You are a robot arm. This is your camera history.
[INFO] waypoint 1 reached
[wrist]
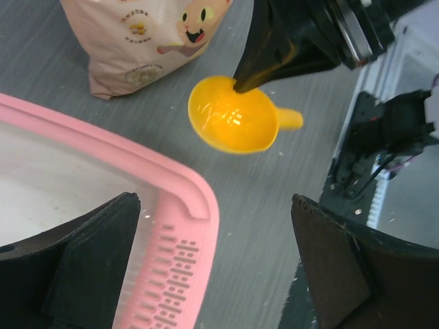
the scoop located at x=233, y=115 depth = 0.247 metres.
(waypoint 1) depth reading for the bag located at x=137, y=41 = 0.295 metres.
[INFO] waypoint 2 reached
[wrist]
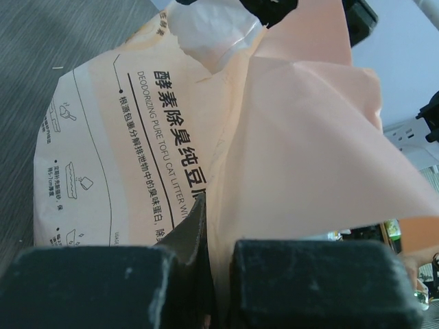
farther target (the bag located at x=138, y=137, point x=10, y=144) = Point x=10, y=144.
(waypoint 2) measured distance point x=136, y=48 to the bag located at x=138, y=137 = 0.061 metres.
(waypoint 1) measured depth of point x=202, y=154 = 0.416 metres.
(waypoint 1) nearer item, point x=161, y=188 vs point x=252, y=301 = Point x=161, y=188.
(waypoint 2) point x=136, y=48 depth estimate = 0.175 metres.
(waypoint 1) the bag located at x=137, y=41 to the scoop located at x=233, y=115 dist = 0.147 metres.
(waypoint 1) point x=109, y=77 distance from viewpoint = 0.344 metres.
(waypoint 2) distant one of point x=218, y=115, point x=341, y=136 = Point x=218, y=115.
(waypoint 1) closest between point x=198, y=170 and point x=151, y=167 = Point x=151, y=167.
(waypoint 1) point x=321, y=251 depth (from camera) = 0.106 metres.
